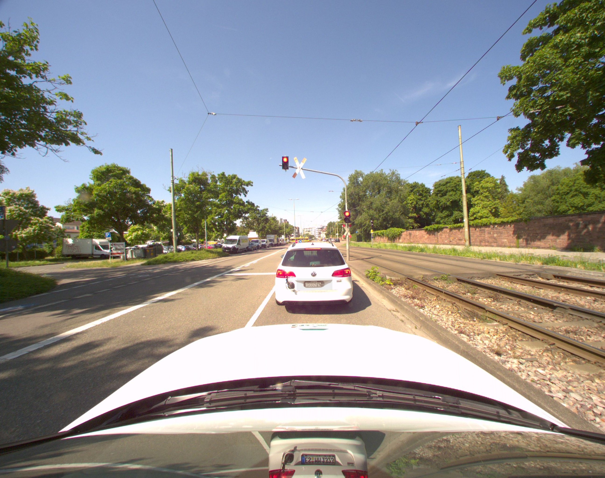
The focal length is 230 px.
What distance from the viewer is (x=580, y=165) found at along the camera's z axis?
10.9 metres

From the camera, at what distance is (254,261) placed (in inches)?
640

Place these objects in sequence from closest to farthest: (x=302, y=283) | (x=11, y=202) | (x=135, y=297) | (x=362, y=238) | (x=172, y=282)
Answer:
(x=302, y=283) < (x=135, y=297) < (x=172, y=282) < (x=11, y=202) < (x=362, y=238)

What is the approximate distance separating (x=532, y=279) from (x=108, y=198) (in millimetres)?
29585

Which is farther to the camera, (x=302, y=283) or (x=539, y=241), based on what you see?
(x=539, y=241)

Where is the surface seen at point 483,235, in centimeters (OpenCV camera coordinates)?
(1472, -16, 1891)

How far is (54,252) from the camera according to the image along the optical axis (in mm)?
39094

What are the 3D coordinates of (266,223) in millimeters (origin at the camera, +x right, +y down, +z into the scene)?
(-10086, -3377, 56692)

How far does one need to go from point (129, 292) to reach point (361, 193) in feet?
172

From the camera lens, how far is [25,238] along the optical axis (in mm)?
26829

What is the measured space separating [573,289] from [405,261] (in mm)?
6425

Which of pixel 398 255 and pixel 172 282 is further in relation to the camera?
pixel 398 255

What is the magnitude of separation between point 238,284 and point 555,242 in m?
18.1

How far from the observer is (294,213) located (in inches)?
1938

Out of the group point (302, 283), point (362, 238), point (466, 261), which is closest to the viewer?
point (302, 283)

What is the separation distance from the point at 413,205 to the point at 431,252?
63.0 m

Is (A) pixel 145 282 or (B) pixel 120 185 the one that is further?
(B) pixel 120 185

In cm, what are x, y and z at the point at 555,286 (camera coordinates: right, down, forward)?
(647, 126, 590)

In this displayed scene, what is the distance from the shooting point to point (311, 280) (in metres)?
4.56

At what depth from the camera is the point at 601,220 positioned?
11.3 metres

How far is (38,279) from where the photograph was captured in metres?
9.47

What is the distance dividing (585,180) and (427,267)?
34.3ft

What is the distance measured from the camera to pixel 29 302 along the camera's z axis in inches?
271
